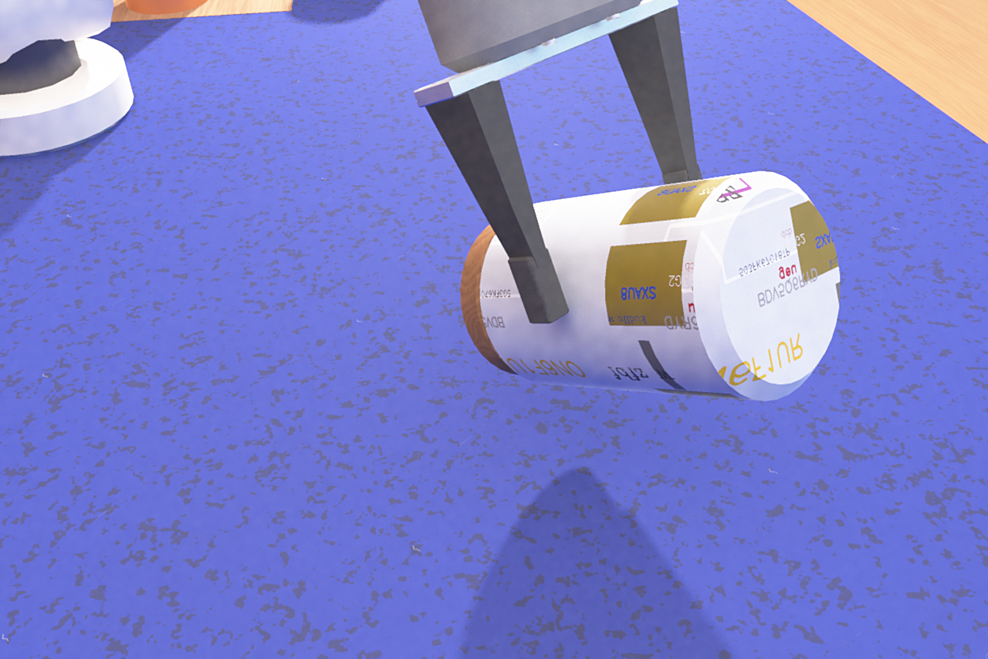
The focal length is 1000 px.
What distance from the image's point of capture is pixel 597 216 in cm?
36.9

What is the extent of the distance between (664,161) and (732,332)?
0.364 feet

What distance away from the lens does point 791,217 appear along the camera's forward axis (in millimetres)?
341

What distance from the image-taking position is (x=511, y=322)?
39.5 cm

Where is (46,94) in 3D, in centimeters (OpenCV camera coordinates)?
(-30.5, -16.0, 68.0)

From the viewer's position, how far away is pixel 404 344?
0.511 metres

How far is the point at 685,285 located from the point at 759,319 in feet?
0.097

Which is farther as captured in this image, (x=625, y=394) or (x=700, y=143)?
(x=700, y=143)

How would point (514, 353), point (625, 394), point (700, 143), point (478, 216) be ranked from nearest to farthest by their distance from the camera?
point (514, 353), point (625, 394), point (478, 216), point (700, 143)

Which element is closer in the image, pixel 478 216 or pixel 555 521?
pixel 555 521

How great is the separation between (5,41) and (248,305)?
0.905ft

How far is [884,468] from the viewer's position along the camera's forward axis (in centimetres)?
43.5

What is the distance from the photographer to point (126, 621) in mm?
382

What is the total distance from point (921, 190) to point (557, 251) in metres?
0.348

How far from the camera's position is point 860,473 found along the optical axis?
0.433m

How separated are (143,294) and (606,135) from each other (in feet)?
1.060

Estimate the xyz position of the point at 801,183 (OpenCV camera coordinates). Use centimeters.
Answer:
(19.4, -9.2, 62.9)

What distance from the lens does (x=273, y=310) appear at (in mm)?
537

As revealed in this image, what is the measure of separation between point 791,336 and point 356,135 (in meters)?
0.429

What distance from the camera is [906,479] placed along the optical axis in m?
0.429

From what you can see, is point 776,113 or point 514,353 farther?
point 776,113

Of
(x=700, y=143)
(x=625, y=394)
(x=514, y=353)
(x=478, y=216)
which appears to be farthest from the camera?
(x=700, y=143)

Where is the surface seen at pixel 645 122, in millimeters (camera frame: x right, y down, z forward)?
(62, -84, 407)
